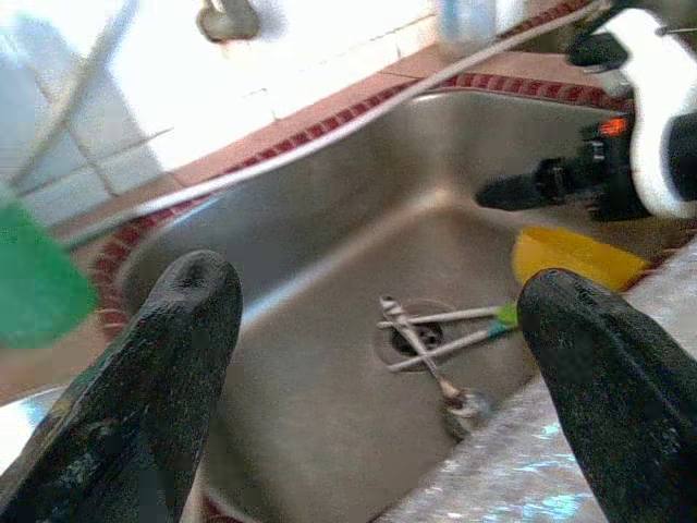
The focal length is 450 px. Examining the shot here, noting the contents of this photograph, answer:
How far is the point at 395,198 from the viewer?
1.730 feet

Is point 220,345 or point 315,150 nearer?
point 220,345

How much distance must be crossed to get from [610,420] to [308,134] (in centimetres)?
41.5

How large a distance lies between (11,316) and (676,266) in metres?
0.340

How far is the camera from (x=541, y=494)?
129 mm

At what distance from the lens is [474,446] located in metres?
0.144

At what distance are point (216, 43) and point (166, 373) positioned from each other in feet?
1.472

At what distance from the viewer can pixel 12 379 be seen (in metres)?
0.254

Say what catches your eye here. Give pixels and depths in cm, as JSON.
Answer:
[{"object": "yellow bowl", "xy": [572, 255], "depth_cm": 36.1}]

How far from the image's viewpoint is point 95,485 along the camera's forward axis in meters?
0.052

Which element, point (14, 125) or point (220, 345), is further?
point (14, 125)

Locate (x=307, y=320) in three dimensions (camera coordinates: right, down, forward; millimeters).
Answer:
(-49, 62, 458)

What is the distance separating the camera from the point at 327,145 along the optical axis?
44.4cm

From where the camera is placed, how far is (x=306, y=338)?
44.1cm

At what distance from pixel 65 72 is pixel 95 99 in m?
0.029

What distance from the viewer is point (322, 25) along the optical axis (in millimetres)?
493

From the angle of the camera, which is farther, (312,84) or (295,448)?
(312,84)

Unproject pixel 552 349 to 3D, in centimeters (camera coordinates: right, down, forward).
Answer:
(4.0, 1.8, 8.9)
